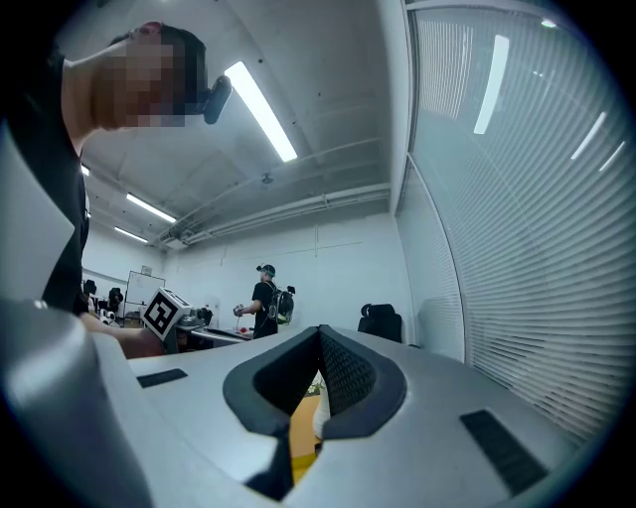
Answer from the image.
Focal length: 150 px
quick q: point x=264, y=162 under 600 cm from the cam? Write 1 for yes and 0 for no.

1

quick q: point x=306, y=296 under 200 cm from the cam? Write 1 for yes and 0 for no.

0

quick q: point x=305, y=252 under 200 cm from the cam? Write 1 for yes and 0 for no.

0

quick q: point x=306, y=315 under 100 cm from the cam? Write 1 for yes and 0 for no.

0

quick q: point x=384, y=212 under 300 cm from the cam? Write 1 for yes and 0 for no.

1

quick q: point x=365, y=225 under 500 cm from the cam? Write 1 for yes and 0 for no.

1

